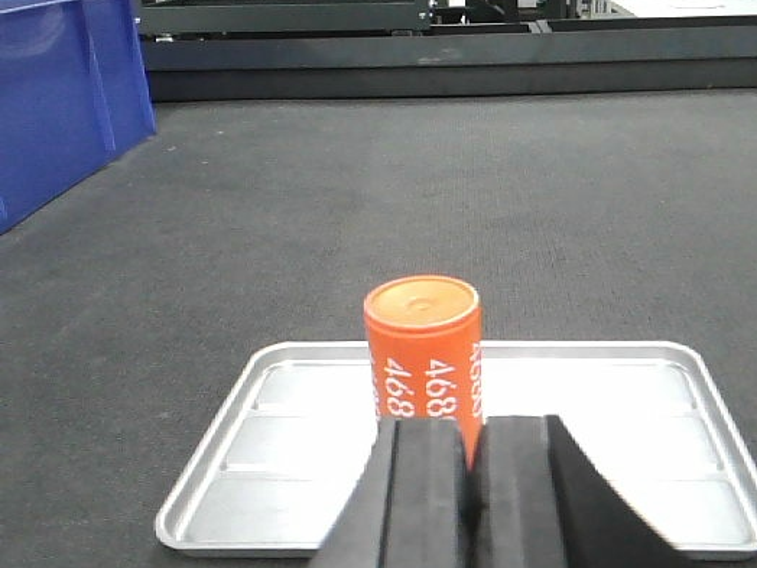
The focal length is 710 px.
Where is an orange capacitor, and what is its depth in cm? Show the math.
Location: (424, 349)
Edges: (371, 370), (480, 370)
Apparent size = 480 - 371 = 109 px
Real size ≈ 4.3 cm
Distance = focal length * real size / apparent size = 710 * 4.3 / 109 = 28.0 cm
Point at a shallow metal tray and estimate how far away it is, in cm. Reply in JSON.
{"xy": [614, 431], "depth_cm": 33.1}
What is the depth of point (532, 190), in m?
0.633
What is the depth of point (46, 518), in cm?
29.0
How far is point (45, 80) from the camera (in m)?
0.613
